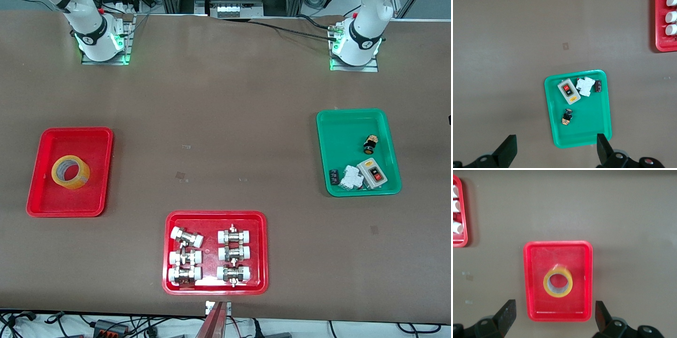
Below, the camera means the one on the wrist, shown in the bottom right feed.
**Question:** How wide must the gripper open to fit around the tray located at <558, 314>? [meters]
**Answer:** around 0.267 meters

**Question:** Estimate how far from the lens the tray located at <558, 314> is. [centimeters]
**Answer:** around 57.7 centimeters

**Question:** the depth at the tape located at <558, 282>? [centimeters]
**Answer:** around 56.5 centimeters

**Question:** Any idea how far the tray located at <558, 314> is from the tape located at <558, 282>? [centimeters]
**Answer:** around 13.9 centimeters

